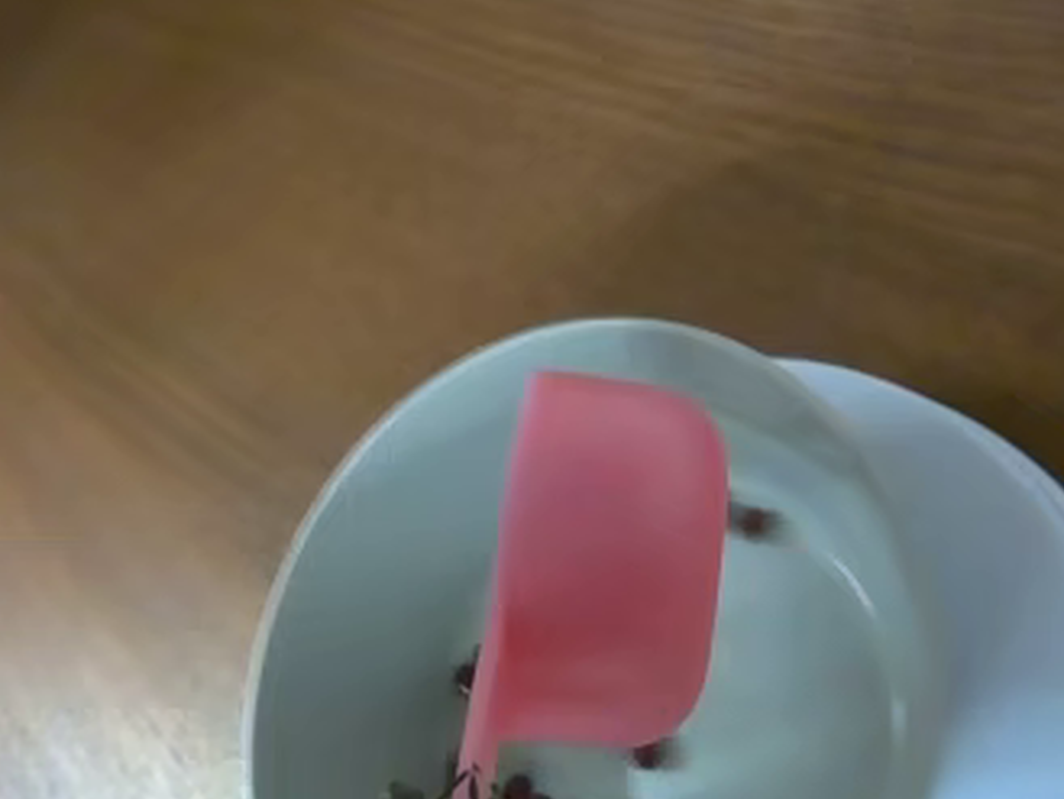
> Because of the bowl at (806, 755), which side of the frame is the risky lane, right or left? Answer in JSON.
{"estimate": "right"}
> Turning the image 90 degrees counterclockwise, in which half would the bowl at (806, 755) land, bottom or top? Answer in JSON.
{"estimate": "top"}
